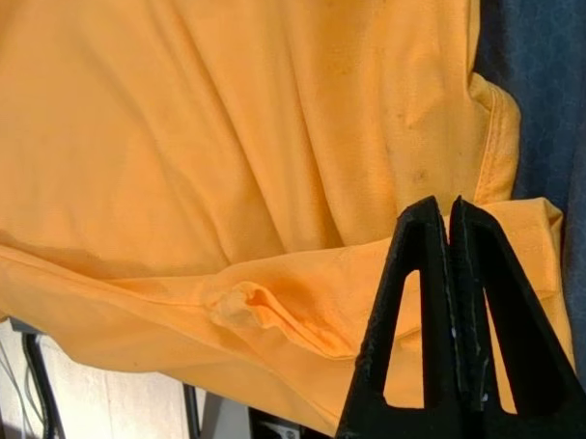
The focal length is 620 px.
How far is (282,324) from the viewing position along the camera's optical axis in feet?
0.832

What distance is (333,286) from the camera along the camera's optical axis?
24.7 cm

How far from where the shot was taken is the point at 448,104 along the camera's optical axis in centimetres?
20.8

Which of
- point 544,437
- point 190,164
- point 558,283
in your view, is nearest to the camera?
point 544,437

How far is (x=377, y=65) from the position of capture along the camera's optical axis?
229 mm

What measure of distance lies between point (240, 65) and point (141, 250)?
0.123 m

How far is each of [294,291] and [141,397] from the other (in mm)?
1183

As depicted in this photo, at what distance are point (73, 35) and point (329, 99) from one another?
14.3 cm

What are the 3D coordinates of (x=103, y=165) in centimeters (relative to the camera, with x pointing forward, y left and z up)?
(32.6, 9.1, 2.6)

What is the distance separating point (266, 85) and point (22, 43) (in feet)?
0.488

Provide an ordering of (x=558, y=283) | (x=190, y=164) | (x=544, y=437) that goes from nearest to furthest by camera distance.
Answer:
(x=544, y=437) < (x=558, y=283) < (x=190, y=164)

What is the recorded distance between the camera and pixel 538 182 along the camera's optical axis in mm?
216

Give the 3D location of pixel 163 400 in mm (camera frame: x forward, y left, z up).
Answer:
(1309, 258, -372)

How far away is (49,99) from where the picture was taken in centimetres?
33.2

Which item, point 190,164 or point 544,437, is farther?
point 190,164

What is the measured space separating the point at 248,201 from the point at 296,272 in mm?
40

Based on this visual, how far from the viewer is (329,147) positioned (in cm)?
23.8

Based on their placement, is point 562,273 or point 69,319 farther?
point 69,319

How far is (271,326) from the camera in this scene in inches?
10.15

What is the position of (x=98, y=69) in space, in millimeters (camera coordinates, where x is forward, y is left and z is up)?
(306, 87, 68)

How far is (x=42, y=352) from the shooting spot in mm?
1490

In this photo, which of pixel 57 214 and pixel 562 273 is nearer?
pixel 562 273

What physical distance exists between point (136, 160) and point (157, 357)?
115 mm
